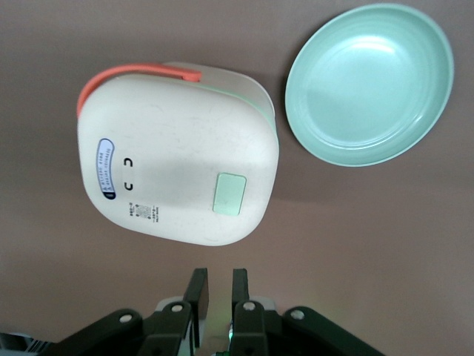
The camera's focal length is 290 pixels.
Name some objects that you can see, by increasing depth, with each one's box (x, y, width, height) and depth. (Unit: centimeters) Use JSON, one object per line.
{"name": "white rice cooker", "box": [78, 62, 200, 183], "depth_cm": 24.4}
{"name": "mint green plate", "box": [285, 4, 169, 162], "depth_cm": 36.7}

